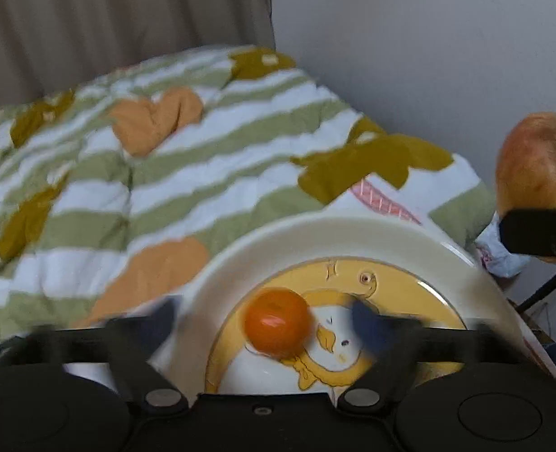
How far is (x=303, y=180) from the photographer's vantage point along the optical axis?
1.509 ft

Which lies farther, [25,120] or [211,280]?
[25,120]

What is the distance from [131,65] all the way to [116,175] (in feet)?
2.413

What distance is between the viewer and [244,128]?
0.648 meters

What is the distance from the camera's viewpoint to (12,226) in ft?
1.552

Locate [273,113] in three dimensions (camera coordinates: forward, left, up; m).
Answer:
(0.666, 0.007, 0.229)

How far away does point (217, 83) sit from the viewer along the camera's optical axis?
0.763 metres

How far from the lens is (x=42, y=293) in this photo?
0.372 m

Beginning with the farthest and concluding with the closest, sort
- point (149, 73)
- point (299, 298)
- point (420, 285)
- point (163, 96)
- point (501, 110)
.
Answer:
point (149, 73) > point (163, 96) > point (501, 110) > point (420, 285) > point (299, 298)

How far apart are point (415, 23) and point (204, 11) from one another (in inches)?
32.19

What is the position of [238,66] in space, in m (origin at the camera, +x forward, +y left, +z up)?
(0.826, 0.103, 0.427)

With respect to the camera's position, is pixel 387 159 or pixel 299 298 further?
pixel 387 159

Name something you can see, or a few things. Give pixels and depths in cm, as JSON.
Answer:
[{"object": "plate", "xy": [353, 232], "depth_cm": 21.5}]

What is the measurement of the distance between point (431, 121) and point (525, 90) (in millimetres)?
260

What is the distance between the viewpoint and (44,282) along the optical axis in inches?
14.99

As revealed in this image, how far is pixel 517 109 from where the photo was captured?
1.565ft

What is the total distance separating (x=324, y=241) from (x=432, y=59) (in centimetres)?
61.0

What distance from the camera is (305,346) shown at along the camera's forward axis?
18.4cm
